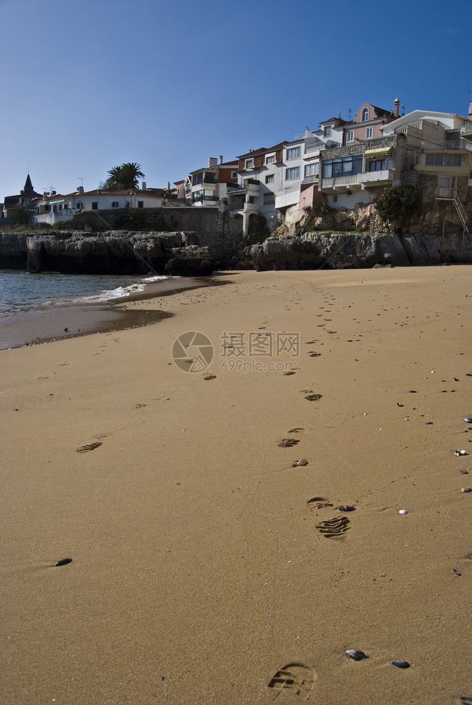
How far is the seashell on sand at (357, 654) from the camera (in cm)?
193.3
